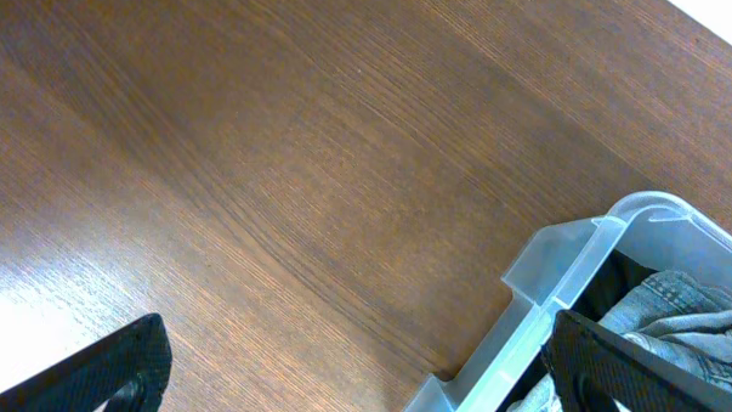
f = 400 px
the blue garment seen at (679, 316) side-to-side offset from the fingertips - right 26.6 centimeters
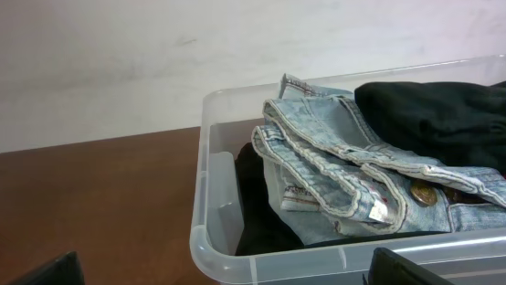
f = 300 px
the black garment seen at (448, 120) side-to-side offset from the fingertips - right 16.4 centimeters
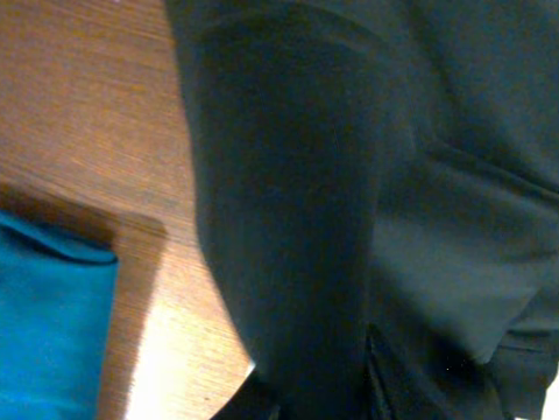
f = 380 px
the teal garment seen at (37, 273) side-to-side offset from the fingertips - left 22.3 centimeters
